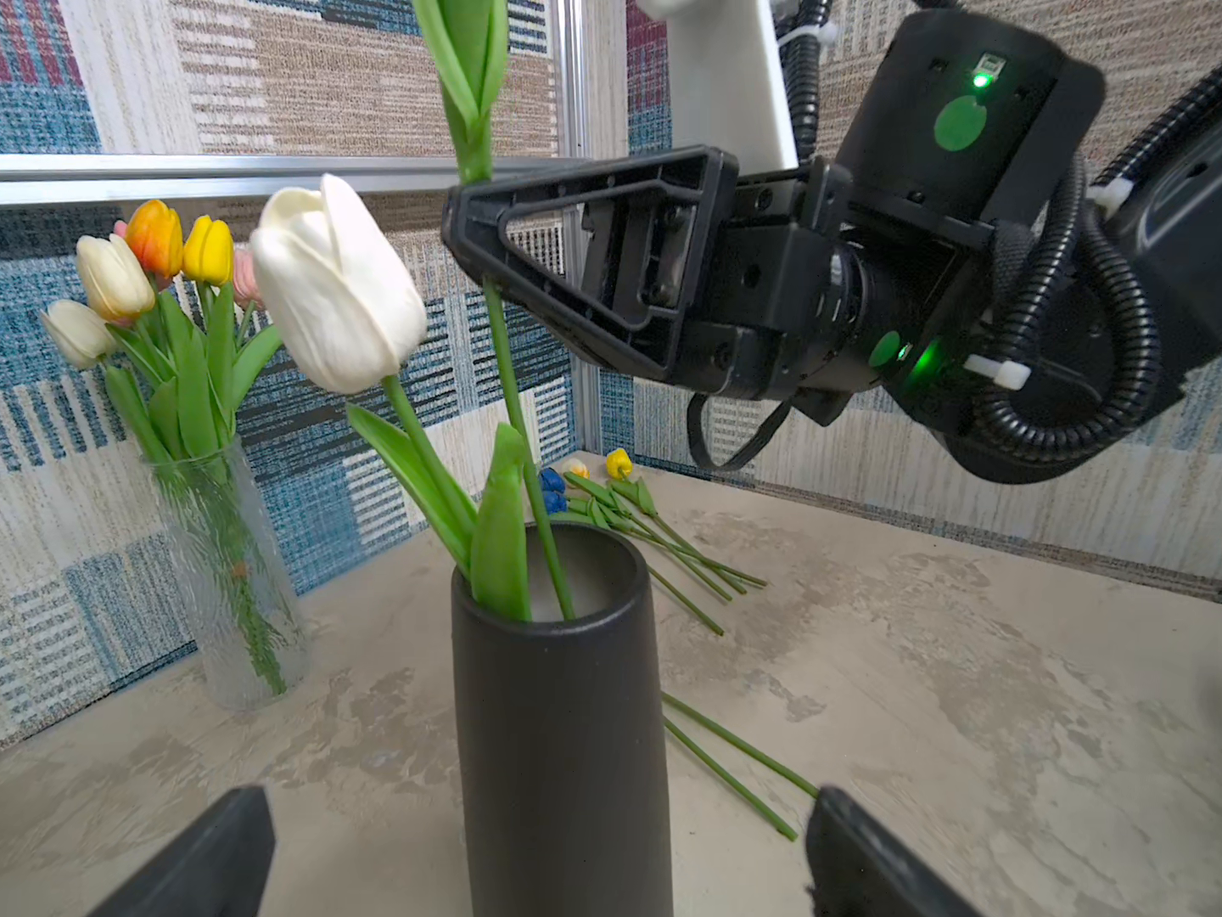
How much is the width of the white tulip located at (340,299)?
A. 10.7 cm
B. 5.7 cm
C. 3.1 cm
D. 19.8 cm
C. 3.1 cm
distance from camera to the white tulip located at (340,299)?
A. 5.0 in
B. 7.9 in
A. 5.0 in
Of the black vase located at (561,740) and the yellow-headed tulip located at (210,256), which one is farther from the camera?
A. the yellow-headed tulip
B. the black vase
A. the yellow-headed tulip
